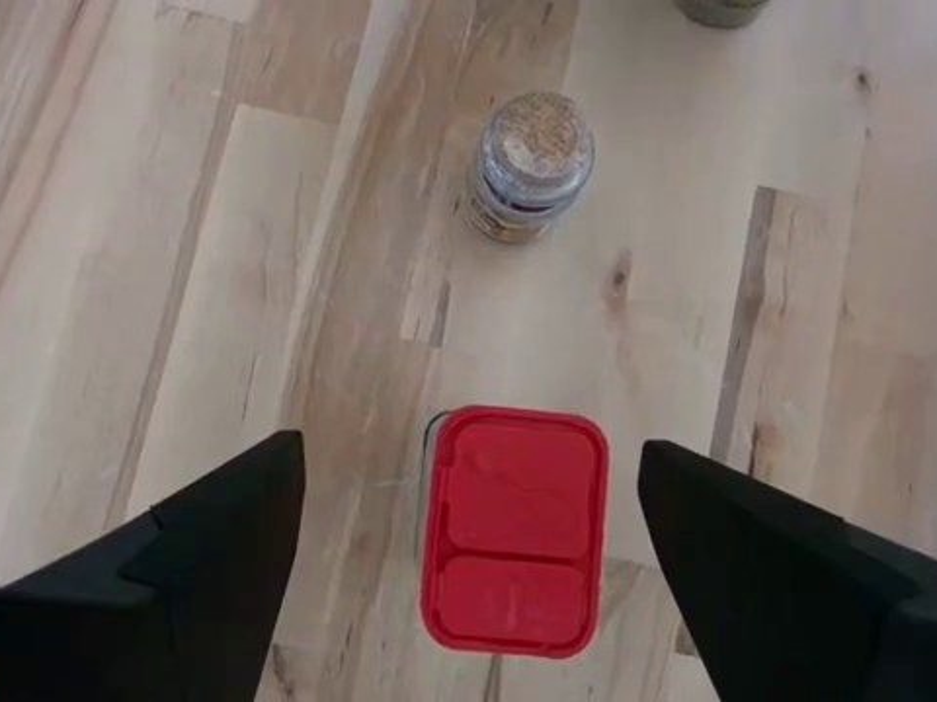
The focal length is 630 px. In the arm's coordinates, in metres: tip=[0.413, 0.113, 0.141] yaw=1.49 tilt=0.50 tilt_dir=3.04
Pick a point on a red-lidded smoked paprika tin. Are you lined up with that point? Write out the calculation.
Red-lidded smoked paprika tin: pixel (516, 459)
Where the gripper would land: (451, 456)
Gap right in the picture ≈ 0.018 m
Gap up in the picture ≈ -0.001 m
Picture right, in the arm's axes = (cos(yaw), sin(yaw)) = (cos(1.49), sin(1.49)) = (0.081, 0.997)
Picture up, in the arm's axes = (-sin(yaw), cos(yaw)) = (-0.997, 0.081)
Move = gap right · picture right + gap up · picture up = 0.018 · (0.081, 0.997) + (-0.001) · (-0.997, 0.081) = (0.002, 0.018) m
Target = tip + move = (0.413, 0.113) + (0.002, 0.018) = (0.415, 0.131) m
Distance to move = √(0.002² + 0.018²) = 0.018 m
Lined up (within 0.02 m)? 0.018 < 0.02, so yes
